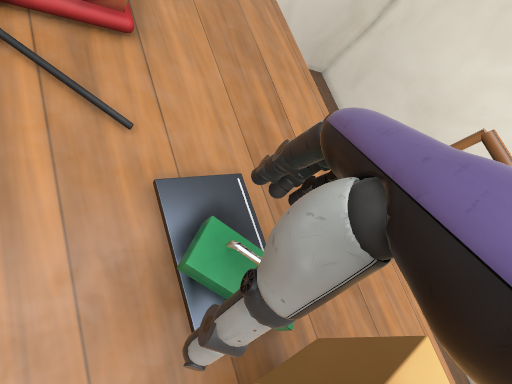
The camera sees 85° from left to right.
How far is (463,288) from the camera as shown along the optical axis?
0.08m

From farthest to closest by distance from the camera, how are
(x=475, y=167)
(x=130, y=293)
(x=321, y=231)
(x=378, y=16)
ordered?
1. (x=378, y=16)
2. (x=130, y=293)
3. (x=321, y=231)
4. (x=475, y=167)

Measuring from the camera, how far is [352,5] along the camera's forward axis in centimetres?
190.6

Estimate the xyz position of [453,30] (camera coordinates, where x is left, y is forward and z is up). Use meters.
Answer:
(-1.244, 1.753, 1.018)

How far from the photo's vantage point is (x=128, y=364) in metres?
0.27

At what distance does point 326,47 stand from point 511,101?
127.1 centimetres

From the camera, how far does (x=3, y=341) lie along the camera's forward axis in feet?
0.75

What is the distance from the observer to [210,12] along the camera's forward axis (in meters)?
0.59

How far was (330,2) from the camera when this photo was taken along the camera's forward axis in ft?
5.97

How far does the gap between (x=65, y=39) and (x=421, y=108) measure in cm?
213.3

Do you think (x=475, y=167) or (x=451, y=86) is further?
(x=451, y=86)

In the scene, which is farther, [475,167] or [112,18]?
[112,18]

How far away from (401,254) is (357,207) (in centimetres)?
2.7

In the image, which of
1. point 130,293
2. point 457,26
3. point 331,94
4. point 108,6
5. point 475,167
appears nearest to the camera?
point 475,167

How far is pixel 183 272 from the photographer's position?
1.060 feet

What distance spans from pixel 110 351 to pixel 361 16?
8.043 ft

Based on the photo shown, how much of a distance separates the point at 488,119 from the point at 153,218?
2.07m

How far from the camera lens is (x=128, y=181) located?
1.129ft

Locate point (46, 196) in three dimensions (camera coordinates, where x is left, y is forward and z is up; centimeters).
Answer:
(21.7, 28.9, -0.5)

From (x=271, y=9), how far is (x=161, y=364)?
0.84 meters

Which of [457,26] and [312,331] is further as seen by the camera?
[457,26]

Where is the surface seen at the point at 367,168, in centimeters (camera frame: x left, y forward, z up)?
(-5.4, 13.4, 1.1)

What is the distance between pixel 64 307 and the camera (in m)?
0.26
